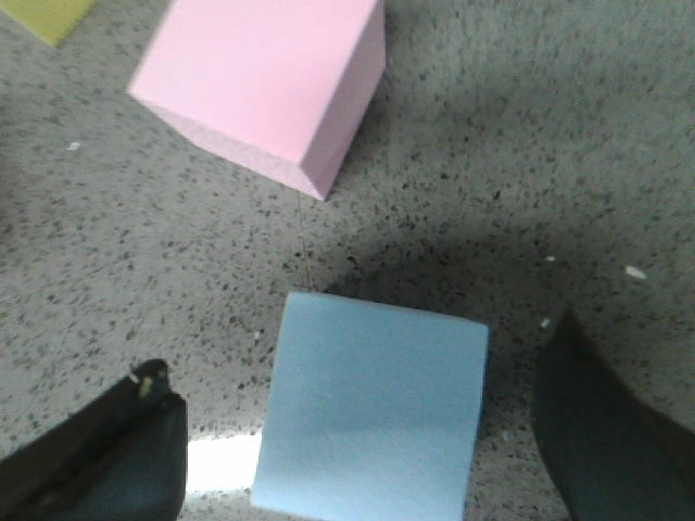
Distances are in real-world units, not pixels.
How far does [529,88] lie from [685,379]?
124 mm

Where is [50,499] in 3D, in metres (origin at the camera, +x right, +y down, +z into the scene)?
(-0.039, 0.033, 0.071)

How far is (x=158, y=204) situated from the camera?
22.6cm

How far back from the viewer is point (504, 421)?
0.659 ft

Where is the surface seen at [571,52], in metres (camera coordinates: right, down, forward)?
(0.091, -0.078, 0.215)

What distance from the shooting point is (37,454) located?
7.9 centimetres

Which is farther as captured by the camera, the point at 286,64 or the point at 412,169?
the point at 412,169

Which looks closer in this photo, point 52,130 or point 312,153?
point 312,153

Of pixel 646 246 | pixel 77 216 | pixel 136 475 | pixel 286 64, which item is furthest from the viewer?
pixel 77 216

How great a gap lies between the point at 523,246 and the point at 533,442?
0.073 m

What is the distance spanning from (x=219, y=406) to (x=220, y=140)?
0.345 feet

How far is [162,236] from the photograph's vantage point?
0.736 ft

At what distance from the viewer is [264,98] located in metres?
0.163

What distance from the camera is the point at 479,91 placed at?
0.713 feet

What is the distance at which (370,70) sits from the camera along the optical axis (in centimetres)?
19.7

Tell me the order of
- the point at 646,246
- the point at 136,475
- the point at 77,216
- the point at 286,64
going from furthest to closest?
the point at 77,216 > the point at 646,246 > the point at 286,64 > the point at 136,475

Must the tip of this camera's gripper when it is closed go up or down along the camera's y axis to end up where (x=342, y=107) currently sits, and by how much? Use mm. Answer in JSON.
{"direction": "up", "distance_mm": 79}

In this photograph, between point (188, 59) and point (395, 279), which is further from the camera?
point (395, 279)

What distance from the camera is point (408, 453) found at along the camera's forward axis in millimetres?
146

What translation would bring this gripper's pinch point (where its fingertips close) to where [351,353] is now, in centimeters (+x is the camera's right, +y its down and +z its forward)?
(-0.1, -0.2, 3.5)

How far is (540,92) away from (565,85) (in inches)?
0.39

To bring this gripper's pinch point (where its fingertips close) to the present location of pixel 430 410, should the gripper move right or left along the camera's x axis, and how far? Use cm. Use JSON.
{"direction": "right", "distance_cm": 2.1}

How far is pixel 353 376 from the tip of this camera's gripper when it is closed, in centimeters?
3.4

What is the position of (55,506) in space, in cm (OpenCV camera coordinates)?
(-3.8, 3.4, 7.2)

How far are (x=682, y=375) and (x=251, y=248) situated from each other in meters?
0.169

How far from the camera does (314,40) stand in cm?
16.4
